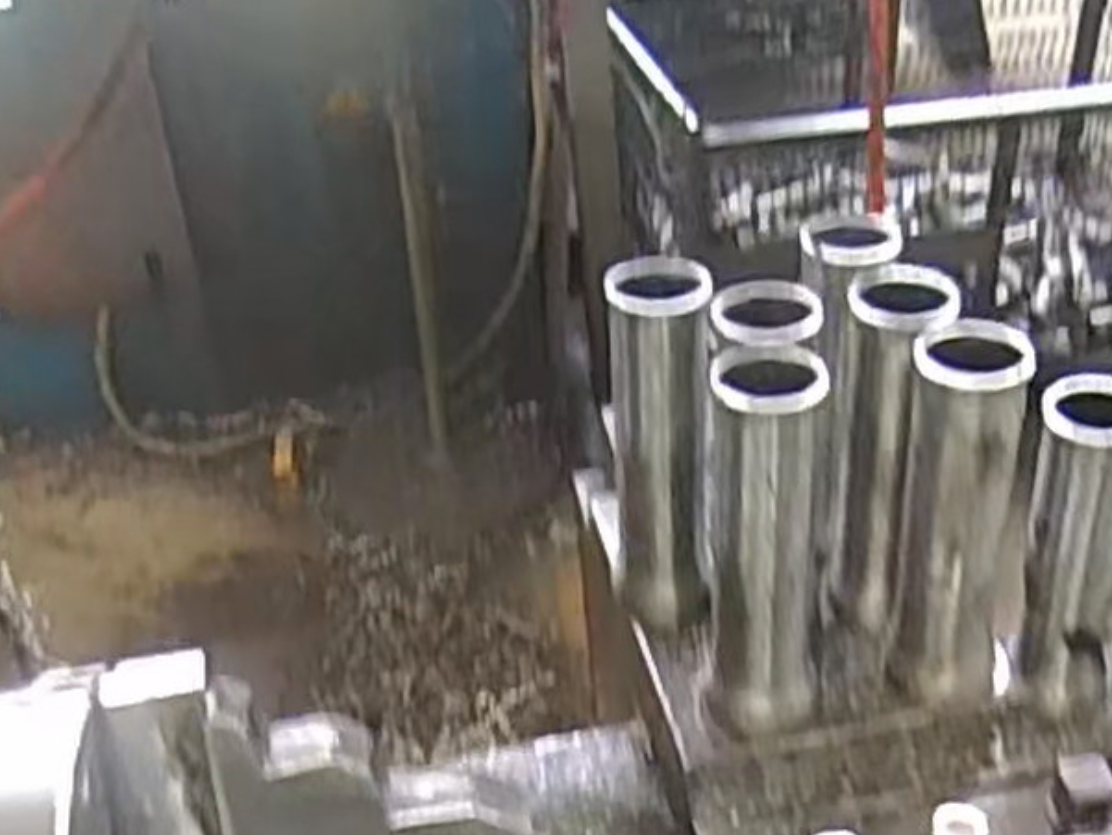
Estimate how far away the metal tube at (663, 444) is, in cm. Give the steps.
Opposite edges: (657, 254), (657, 632)
Actual size ~ 19.7 cm
Size in the image = 632 - 254 = 378 px
Focal length ~ 1360 px
Depth = focal length * actual size / size in the image = 1360 * 19.7 / 378 = 70.9 cm
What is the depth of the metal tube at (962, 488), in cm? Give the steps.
Opposite edges: (977, 319), (947, 703)
Actual size ~ 18.2 cm
Size in the image = sqrt((977 - 947)**2 + (703 - 319)**2) = 385 px
Depth = focal length * actual size / size in the image = 1360 * 18.2 / 385 = 64.3 cm
